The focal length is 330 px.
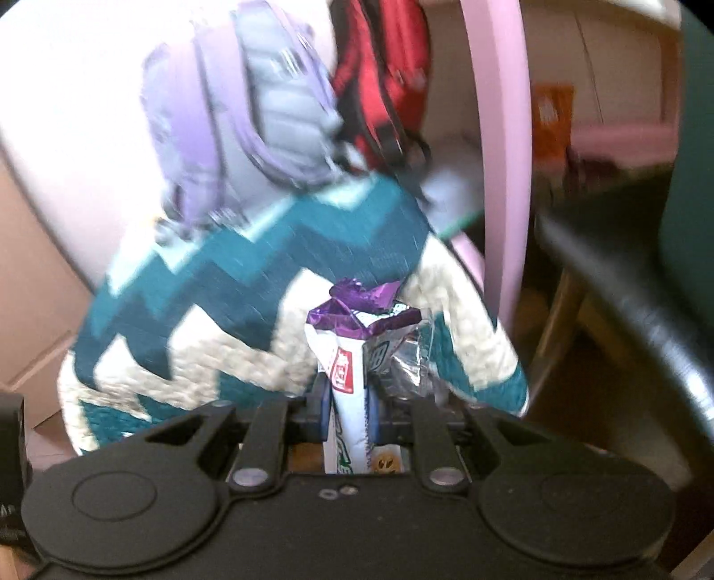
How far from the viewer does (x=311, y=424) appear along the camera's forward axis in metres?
0.090

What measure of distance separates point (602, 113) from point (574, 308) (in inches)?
35.14

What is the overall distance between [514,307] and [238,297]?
1.146 ft

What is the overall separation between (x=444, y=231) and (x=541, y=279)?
302mm

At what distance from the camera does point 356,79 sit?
410 millimetres

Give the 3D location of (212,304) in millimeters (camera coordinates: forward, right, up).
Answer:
(371, -166, -1)

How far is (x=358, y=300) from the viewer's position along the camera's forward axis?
13.1 cm

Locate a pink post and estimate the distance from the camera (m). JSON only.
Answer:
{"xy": [500, 156], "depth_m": 0.276}

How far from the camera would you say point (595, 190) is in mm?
235

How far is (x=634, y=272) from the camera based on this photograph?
0.170 m

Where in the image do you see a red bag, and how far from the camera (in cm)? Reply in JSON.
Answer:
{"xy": [384, 67], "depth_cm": 36.9}

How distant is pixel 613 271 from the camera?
0.179 meters

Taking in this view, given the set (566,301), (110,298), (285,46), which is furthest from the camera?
(110,298)

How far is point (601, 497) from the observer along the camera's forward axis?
4.0 cm

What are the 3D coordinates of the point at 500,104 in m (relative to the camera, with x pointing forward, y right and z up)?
(0.234, 0.131, 0.176)

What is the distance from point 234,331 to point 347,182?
0.926 feet

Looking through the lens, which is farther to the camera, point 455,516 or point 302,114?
point 302,114

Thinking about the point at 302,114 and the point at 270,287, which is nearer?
the point at 270,287

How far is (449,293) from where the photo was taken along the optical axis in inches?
13.73

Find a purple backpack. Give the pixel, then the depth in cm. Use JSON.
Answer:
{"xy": [250, 116], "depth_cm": 43.9}
